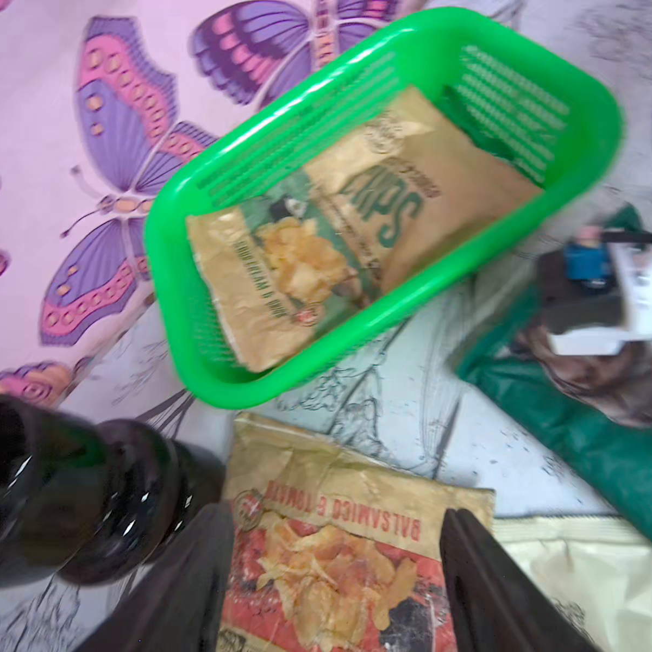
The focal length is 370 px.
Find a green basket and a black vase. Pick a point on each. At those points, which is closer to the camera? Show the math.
Green basket: at (537, 105), depth ≈ 29.2 cm
Black vase: at (37, 494), depth ≈ 17.9 cm
Depths: 17.9 < 29.2
Answer: black vase
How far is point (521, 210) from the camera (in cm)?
24.3
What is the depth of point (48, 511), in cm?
18.4
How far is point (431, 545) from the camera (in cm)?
25.1
